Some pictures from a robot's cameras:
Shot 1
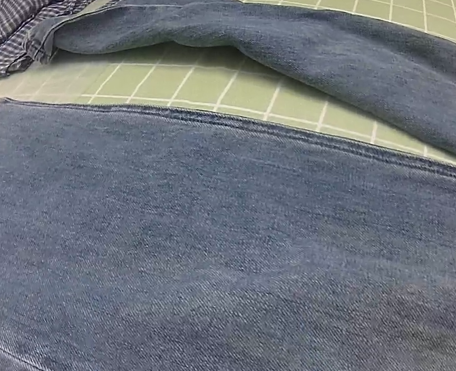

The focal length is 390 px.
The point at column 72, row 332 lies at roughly 7.7 inches from the camera.
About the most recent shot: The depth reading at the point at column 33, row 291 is 8.6 inches.
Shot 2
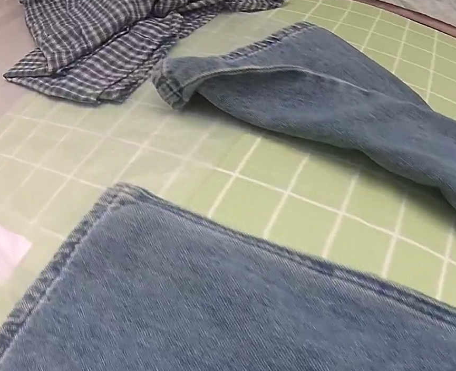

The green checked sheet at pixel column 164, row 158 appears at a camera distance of 11.8 inches.
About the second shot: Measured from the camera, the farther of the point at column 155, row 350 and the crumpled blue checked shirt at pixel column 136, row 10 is the crumpled blue checked shirt at pixel column 136, row 10.
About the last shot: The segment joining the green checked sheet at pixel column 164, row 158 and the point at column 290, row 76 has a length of 4.6 inches.
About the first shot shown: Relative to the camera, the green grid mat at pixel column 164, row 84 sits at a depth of 13.2 inches.
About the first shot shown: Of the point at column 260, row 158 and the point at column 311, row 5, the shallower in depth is the point at column 260, row 158.
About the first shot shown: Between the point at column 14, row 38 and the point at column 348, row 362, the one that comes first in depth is the point at column 348, row 362.
